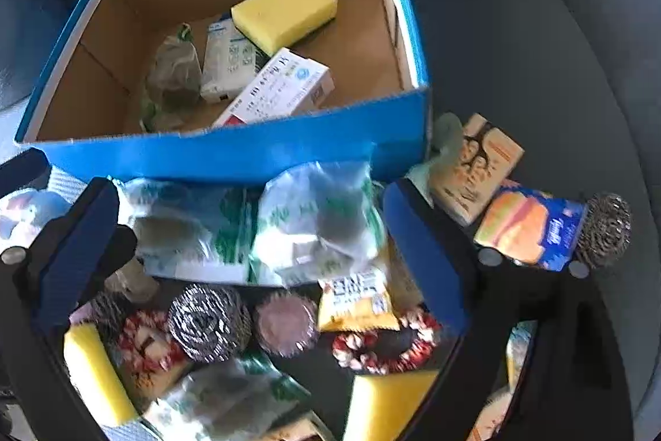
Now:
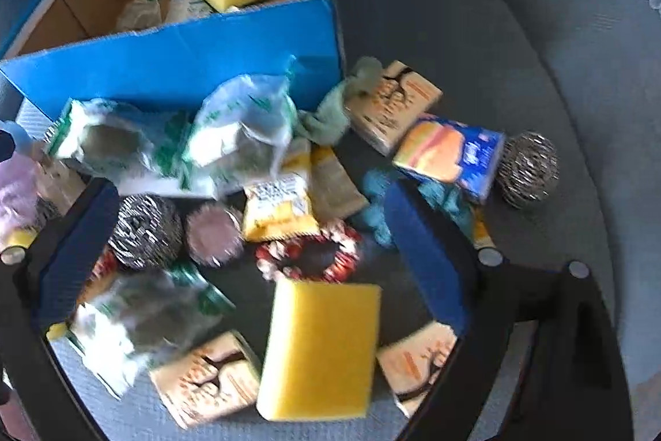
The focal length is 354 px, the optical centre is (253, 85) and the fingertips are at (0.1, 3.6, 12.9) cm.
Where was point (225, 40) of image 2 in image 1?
[292, 133]
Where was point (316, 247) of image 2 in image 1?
[393, 333]
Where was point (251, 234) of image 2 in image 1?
[326, 325]
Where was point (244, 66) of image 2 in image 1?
[314, 154]
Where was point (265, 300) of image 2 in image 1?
[340, 385]
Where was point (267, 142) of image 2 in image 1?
[347, 254]
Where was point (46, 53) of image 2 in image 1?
[75, 142]
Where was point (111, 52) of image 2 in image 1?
[152, 148]
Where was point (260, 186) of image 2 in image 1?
[336, 280]
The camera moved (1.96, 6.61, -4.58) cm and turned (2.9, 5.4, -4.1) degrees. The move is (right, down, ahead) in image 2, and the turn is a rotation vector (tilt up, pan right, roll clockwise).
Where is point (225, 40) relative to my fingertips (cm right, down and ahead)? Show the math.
Same point in image 1: (292, 133)
Lens distortion: small
With the camera's turn undone = (292, 133) rotated by (-2.9, -5.4, 4.1) degrees = (255, 153)
Shift in y = 153 - 40 = 113 px
Pixels from centre = 153 - 85 = 68 px
Depth = (focal length × move down - pixels from centre × move ahead) / shift = (354 × 6.61 - 68 × (-4.58)) / 113 = (2339.94 - (-311.44)) / 113 = 2651.38 / 113 = 23.5 cm
Right of the camera = (x - centre x) × depth / focal length = (225 - 253) × 23.5 / 354 = -1.9 cm
Down from the camera = (y - centre y) × depth / focal length = (40 - 85) × 23.5 / 354 = -3.0 cm
Offset = (right, down, depth) - fingertips = (-1.9, -3.0, 23.5) - (0.1, 3.6, 12.9) = (-2.0, -6.6, 10.6) cm
Between the fingers? no
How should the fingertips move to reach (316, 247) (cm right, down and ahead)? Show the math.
Same point in image 1: (393, 333)
Lens distortion: too large to triangulate
Depth by eye ≈ 22.1 cm
Right of the camera ≈ 4.3 cm
Down from the camera ≈ 11.1 cm
Offset = (right, down, depth) - fingertips = (4.3, 11.1, 22.1) - (0.1, 3.6, 12.9) = (4.2, 7.5, 9.2) cm
Between the fingers? no
